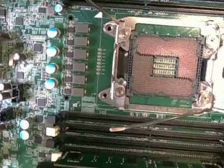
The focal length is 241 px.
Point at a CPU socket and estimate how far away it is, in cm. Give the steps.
Position in the image: (162, 63)
Opposite edges: (128, 63), (200, 68)
Size in the image = √((200 − 128)² + (68 − 63)²) = 72 px
Physical size ≈ 5.9 cm
Distance from the camera = focal length × physical size ÷ size in the image = 241 × 5.9 ÷ 72 = 19.7 cm
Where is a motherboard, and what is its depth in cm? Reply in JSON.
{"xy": [102, 60], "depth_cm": 20.1}
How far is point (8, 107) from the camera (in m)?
0.209
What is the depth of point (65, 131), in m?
0.201
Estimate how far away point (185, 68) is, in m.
0.197
